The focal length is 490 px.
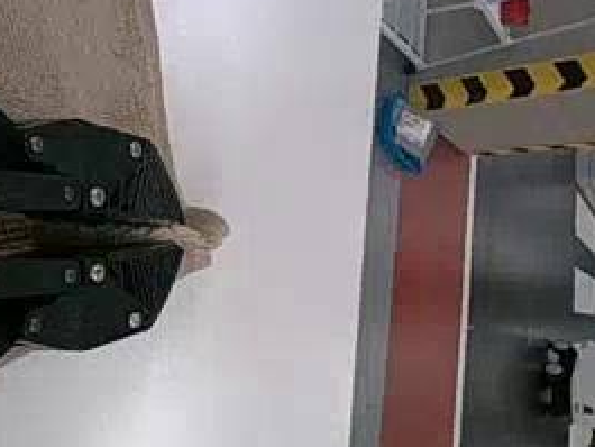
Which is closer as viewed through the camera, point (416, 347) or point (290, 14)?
point (290, 14)

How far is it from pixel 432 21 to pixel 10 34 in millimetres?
2251

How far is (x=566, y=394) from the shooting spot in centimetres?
420.9

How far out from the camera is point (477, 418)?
2.926 metres

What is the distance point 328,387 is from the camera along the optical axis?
35.2cm

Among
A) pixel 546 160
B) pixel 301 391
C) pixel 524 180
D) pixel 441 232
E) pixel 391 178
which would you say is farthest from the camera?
pixel 546 160

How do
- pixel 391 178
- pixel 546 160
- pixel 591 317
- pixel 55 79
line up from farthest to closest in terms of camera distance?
pixel 591 317 → pixel 546 160 → pixel 391 178 → pixel 55 79

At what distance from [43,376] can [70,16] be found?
15.4 cm

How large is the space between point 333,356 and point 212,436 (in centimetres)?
11.3

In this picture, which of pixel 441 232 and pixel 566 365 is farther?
pixel 566 365

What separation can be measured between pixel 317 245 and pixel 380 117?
1725 mm

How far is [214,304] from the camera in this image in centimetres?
28.0

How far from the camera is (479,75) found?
1.959m

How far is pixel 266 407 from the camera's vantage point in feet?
1.001

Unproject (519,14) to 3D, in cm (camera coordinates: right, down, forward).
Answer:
(81.8, -77.0, 172.3)

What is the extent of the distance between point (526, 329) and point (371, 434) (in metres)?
2.572

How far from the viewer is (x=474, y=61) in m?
1.961

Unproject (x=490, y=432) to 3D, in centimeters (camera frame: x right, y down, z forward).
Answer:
(130.5, 141.2, 314.2)

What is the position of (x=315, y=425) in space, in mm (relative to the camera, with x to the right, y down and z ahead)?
(13, 142, 340)

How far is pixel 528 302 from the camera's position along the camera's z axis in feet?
13.006

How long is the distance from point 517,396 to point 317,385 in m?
3.985

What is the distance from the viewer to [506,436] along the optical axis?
342.7cm

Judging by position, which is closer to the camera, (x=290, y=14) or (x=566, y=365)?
(x=290, y=14)
